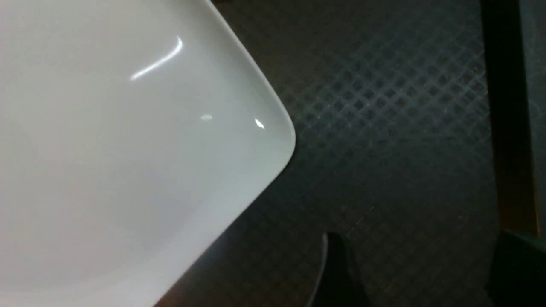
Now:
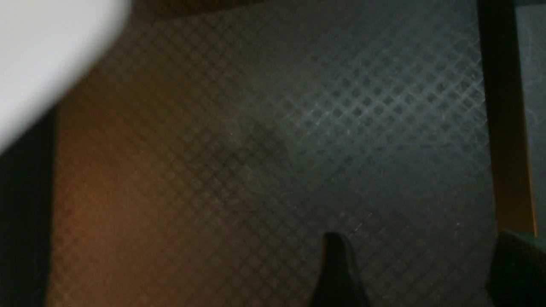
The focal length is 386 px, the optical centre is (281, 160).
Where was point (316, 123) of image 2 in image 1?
[317, 117]
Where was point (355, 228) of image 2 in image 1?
[357, 222]
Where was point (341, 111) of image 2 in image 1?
[342, 105]
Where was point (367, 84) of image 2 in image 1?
[368, 77]
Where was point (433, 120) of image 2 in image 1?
[435, 113]
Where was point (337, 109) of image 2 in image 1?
[338, 102]
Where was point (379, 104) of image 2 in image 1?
[381, 97]
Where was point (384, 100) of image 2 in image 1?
[386, 93]
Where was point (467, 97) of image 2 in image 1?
[470, 90]
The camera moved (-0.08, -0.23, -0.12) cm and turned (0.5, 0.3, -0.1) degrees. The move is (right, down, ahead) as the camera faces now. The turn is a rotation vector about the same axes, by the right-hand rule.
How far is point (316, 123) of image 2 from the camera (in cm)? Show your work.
In image 1: (317, 117)
Lens distortion: small
Corrected for the turn = (317, 117) rotated by (-0.5, -0.3, 0.1) degrees = (315, 120)
Disparity in y = 120 − 123 = -3 px, too small to triangulate
Depth ≈ 28.7 cm
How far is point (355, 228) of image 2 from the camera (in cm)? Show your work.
In image 1: (357, 222)
Lens distortion: small
Corrected for the turn = (357, 222) rotated by (-0.5, -0.3, 0.1) degrees = (355, 226)
Disparity in y = 226 − 228 = -2 px, too small to triangulate
Depth ≈ 27.5 cm
